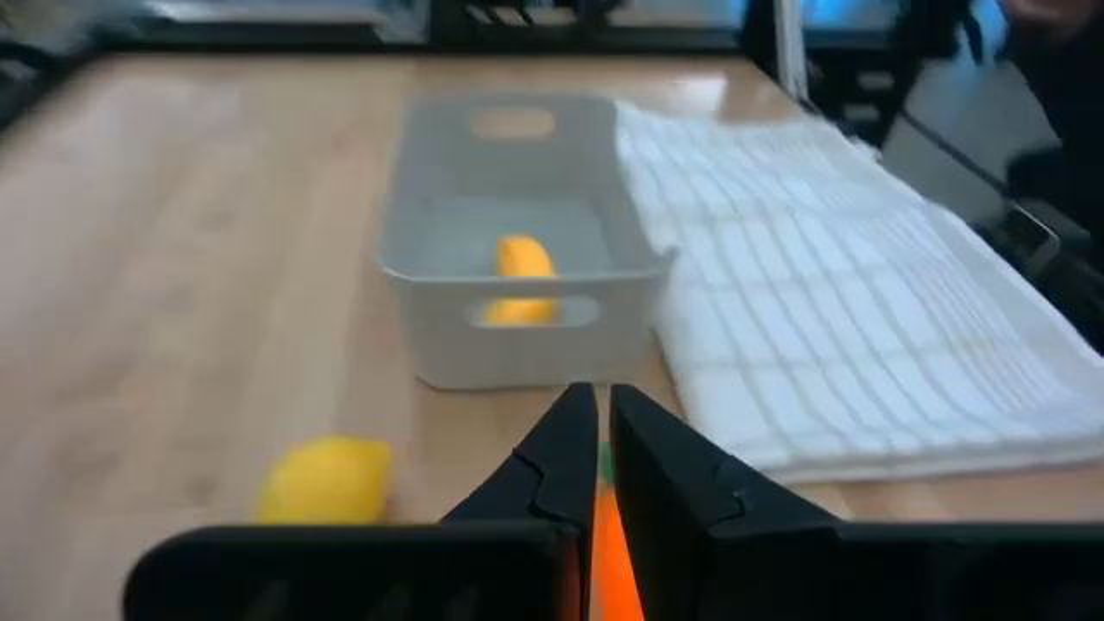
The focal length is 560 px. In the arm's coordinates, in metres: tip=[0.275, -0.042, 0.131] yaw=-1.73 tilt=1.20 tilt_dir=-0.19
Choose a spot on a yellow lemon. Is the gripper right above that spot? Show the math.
Yellow lemon: pixel (328, 489)
Going straight down, the gripper lands: below the picture
Gap right in the picture ≈ -0.088 m
Gap up in the picture ≈ 0.043 m
Picture right, in the arm's axes = (cos(yaw), sin(yaw)) = (cos(-1.73), sin(-1.73)) = (-0.159, -0.987)
Picture up, in the arm's axes = (-sin(yaw), cos(yaw)) = (0.987, -0.159)
Move = gap right × picture right + gap up × picture up = -0.088 × (-0.159, -0.987) + 0.043 × (0.987, -0.159) = (0.056, 0.080) m
Target = tip + move = (0.275, -0.042) + (0.056, 0.080) = (0.331, 0.038) m
Length of the move = √(0.056² + 0.080²) = 0.098 m
Lined up (within 0.02 m)? 0.098 ≥ 0.02, so no
